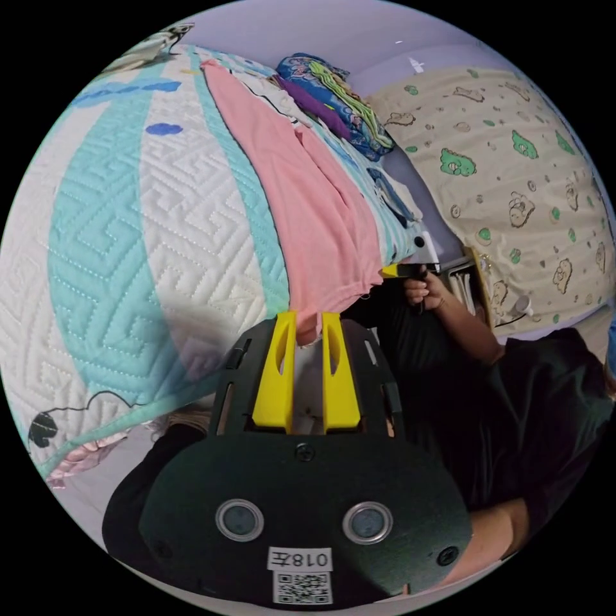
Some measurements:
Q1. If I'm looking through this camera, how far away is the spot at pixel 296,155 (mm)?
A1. 262 millimeters

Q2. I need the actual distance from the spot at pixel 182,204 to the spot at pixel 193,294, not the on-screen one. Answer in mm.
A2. 79 millimeters

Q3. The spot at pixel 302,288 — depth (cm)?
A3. 22.2 centimeters

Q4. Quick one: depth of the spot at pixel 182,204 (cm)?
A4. 11.2 centimeters

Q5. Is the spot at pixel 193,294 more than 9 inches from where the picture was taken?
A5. no

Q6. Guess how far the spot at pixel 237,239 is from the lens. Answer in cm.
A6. 15.5 centimeters

